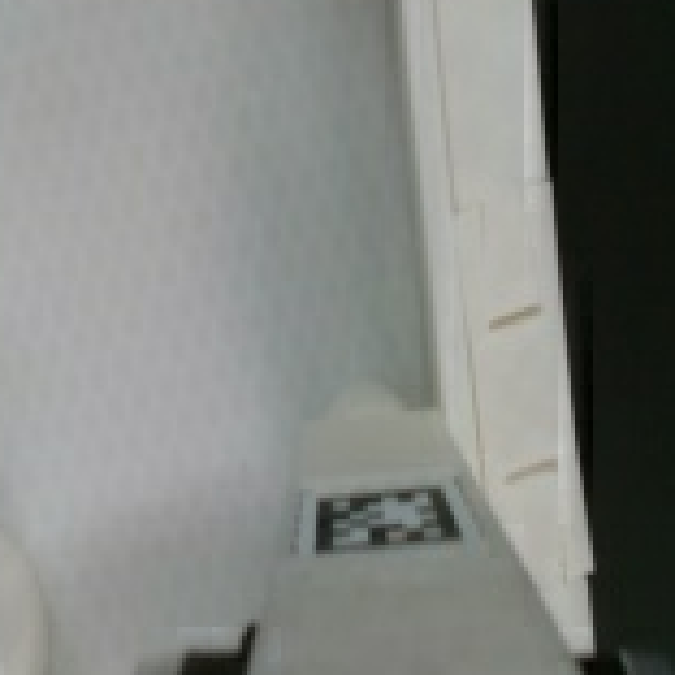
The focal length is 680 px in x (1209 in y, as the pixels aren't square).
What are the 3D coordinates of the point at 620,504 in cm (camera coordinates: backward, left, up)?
(-17.9, -7.5, -2.5)

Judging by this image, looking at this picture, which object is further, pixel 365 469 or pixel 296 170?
pixel 296 170

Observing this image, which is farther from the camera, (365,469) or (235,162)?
(235,162)

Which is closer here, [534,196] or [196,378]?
[534,196]

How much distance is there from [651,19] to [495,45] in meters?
0.055

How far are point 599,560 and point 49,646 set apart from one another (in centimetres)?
14.5

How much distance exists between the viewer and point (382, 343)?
0.177 metres

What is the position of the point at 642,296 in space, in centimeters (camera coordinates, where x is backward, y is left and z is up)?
(-17.6, -7.9, 0.6)

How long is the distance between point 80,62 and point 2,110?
2.1cm

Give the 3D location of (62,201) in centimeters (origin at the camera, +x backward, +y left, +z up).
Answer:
(-17.6, 7.0, 1.9)

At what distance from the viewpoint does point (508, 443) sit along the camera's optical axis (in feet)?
0.489

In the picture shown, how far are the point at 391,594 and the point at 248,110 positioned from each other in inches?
4.34

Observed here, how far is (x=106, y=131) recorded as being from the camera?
0.175m

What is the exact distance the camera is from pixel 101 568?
18.1cm

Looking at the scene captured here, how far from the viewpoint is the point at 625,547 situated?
180 millimetres

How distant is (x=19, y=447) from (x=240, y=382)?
0.189 feet

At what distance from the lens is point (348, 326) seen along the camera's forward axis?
0.580 feet

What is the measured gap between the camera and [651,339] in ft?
0.580

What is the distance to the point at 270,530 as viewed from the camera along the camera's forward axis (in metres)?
0.180

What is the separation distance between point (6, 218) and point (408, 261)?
10.2 cm

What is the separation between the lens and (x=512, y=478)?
149 mm
